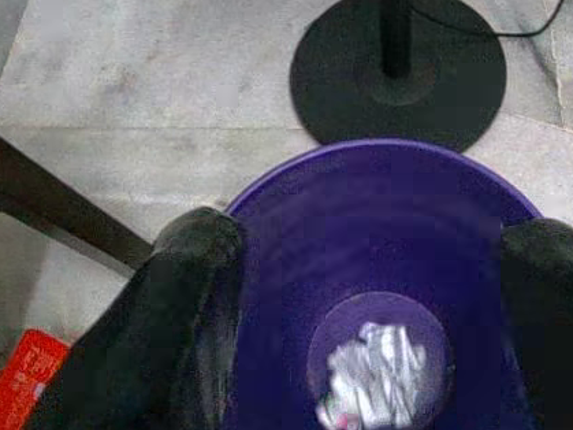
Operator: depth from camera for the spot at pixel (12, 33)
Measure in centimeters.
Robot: 89.0 centimeters
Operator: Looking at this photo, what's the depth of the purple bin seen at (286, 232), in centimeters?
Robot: 45.5 centimeters
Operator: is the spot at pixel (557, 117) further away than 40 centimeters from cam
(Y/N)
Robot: Y
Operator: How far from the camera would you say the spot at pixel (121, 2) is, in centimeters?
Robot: 87.5 centimeters
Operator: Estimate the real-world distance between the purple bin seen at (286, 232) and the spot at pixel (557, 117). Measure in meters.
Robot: 0.437 meters
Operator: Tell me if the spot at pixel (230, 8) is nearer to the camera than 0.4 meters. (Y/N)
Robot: N
